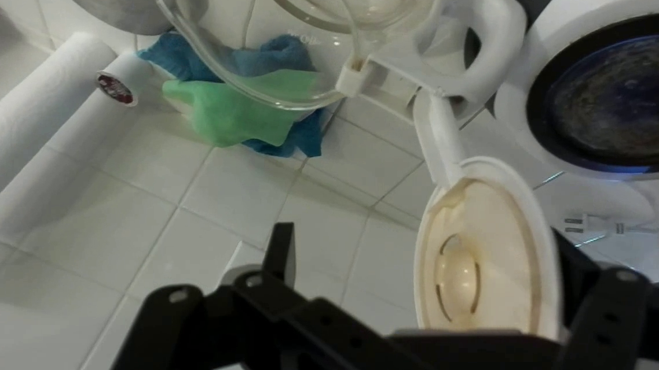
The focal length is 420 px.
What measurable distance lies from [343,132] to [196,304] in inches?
14.94

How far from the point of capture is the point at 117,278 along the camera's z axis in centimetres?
44.3

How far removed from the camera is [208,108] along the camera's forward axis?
430 millimetres

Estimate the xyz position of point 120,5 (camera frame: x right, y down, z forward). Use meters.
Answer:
(-0.193, -0.167, 0.394)

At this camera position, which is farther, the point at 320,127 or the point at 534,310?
the point at 320,127

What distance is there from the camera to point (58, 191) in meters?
0.459

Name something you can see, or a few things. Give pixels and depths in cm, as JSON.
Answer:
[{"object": "carafe handle", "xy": [497, 32], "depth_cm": 25.7}, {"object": "raised lid", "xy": [488, 263], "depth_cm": 16.9}, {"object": "paper roll", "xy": [22, 113], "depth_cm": 41.3}]

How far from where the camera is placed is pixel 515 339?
0.094m

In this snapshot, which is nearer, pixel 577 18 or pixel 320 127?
pixel 577 18

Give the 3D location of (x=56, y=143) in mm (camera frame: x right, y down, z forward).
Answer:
(-305, -47, 477)

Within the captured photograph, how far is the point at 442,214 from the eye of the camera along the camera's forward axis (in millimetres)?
198

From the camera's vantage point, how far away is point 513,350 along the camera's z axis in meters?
0.090

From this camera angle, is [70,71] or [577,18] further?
[70,71]

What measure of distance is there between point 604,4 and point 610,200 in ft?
0.779

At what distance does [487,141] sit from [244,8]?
259mm

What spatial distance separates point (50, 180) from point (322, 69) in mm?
318

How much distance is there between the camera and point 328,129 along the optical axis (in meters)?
0.475

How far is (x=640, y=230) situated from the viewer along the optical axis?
1.419 ft
